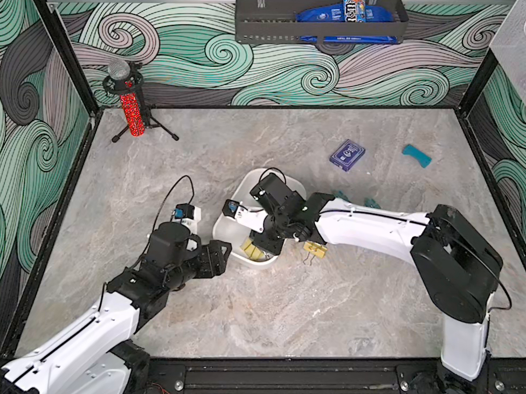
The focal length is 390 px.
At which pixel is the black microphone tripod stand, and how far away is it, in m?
(132, 85), 0.955 m
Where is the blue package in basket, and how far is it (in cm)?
(355, 8), 91.8 cm
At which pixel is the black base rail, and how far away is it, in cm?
(407, 387), 74.1 cm
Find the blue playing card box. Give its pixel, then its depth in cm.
(345, 156), 109.0 cm
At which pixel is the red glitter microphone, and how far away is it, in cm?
(134, 119), 104.2 cm
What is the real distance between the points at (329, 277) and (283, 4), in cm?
66.0
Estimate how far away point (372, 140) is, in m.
1.158
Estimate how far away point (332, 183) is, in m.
1.062
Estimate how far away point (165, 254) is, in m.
0.641
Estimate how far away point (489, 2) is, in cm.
100.0
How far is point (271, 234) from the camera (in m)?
0.780
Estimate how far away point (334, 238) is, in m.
0.628
